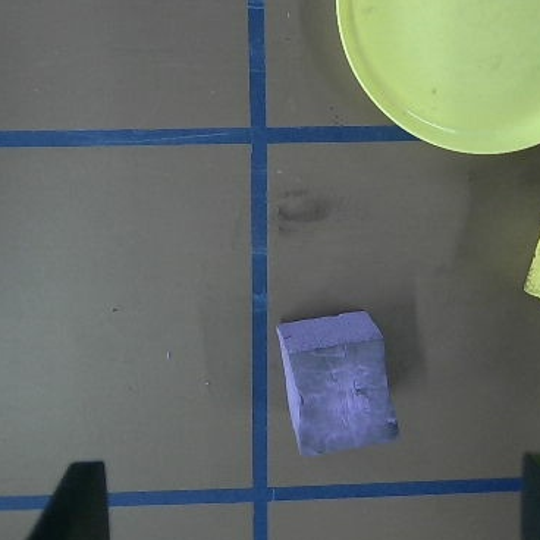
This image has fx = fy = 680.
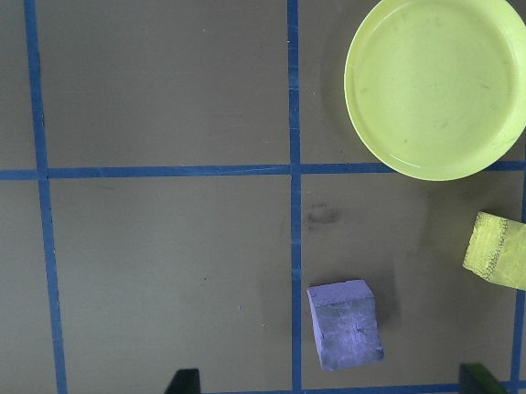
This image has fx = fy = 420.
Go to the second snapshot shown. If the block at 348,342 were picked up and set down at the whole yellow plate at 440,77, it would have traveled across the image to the right.
